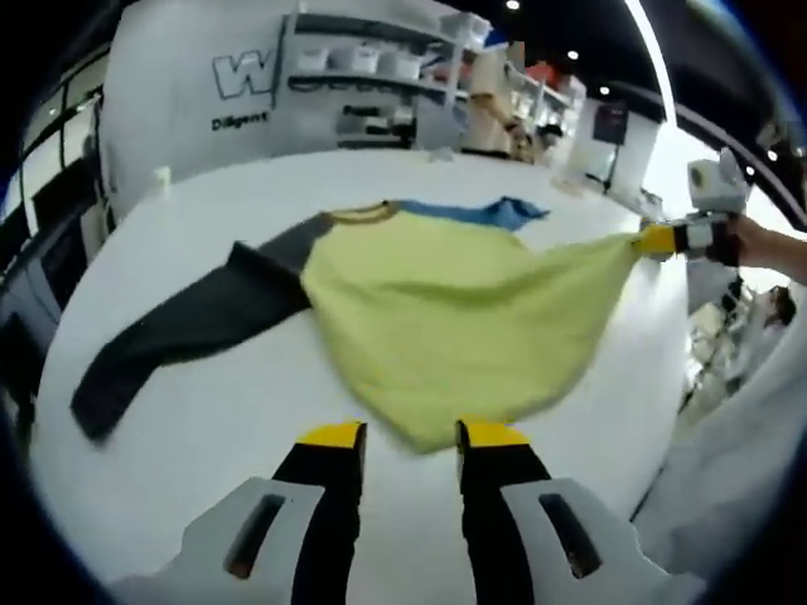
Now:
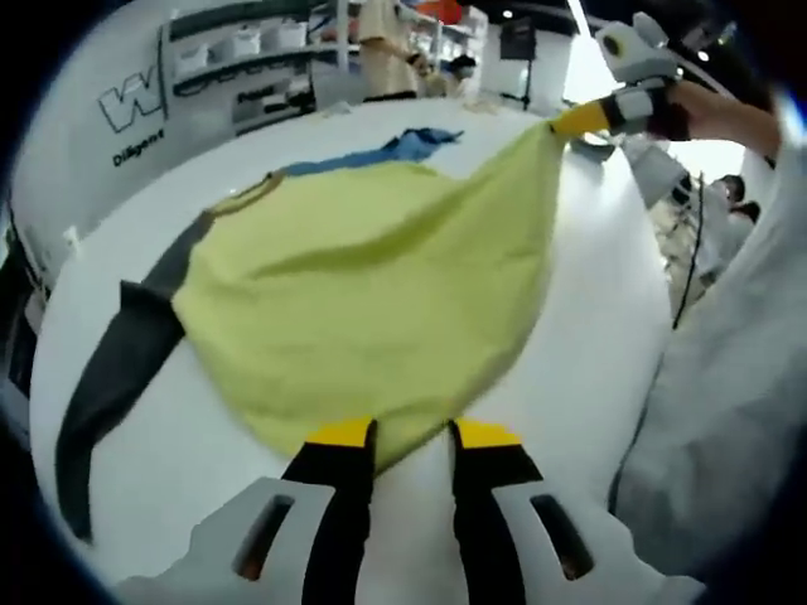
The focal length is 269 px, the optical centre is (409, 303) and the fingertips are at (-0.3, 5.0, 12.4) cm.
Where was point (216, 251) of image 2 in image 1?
[338, 252]
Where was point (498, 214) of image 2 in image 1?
[572, 299]
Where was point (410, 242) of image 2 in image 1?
[499, 299]
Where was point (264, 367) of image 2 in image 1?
[378, 357]
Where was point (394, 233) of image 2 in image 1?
[490, 289]
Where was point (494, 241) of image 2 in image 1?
[562, 319]
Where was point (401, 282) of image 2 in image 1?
[492, 330]
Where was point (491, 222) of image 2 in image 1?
[565, 303]
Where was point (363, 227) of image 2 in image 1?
[468, 279]
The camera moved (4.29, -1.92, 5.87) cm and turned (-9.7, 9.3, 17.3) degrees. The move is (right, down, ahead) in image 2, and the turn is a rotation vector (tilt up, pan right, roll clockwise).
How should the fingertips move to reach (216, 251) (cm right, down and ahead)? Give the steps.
Same point in image 1: (338, 252)
Lens distortion: too large to triangulate
Depth ≈ 21.0 cm
Right of the camera ≈ -19.0 cm
Down from the camera ≈ -5.1 cm
From the fingertips = (right, down, depth) − fingertips = (-19.0, -5.1, 21.0) − (-0.3, 5.0, 12.4) = (-18.7, -10.1, 8.6) cm
Between the fingers? no
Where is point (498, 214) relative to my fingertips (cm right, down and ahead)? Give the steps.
Same point in image 1: (572, 299)
Lens distortion: too large to triangulate
Depth ≈ 18.9 cm
Right of the camera ≈ 6.8 cm
Down from the camera ≈ -6.7 cm
From the fingertips = (right, down, depth) − fingertips = (6.8, -6.7, 18.9) − (-0.3, 5.0, 12.4) = (7.1, -11.7, 6.5) cm
Between the fingers? no
